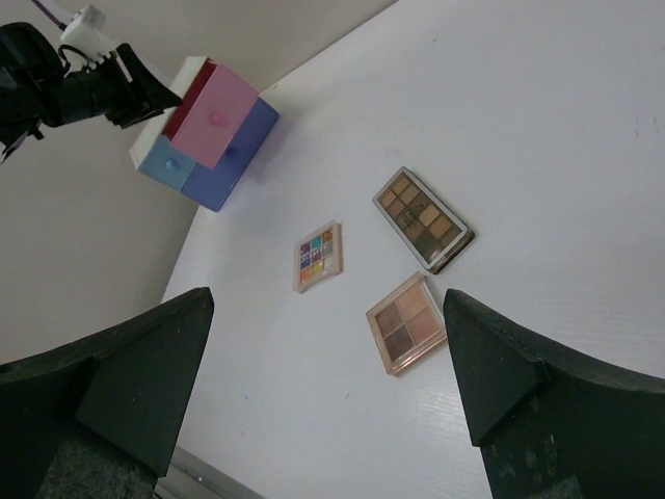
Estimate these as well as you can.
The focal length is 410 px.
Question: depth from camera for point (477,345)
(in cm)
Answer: 11.0 cm

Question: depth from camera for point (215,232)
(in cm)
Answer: 76.1 cm

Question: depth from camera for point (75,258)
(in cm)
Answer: 76.1 cm

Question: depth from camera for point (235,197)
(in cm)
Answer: 76.6 cm

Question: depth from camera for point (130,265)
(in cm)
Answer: 82.5 cm

